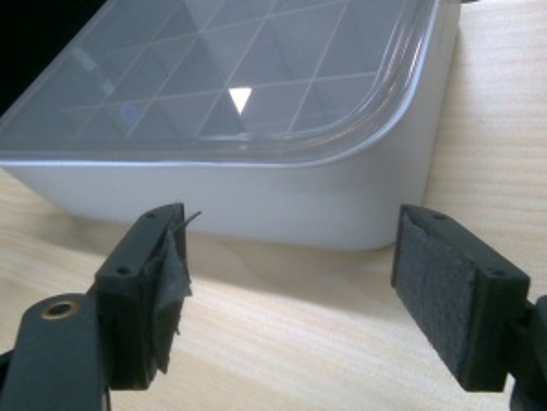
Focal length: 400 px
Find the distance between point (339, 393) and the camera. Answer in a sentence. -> I'd say 18.4 centimetres.
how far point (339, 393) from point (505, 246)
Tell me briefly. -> About 10.6 centimetres.
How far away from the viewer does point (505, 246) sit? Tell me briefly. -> Depth: 19.8 centimetres.
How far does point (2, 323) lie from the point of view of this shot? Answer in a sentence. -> That's 29.1 centimetres.
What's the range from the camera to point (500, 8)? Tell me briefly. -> Depth: 29.8 centimetres.
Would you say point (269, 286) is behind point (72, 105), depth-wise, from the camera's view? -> No
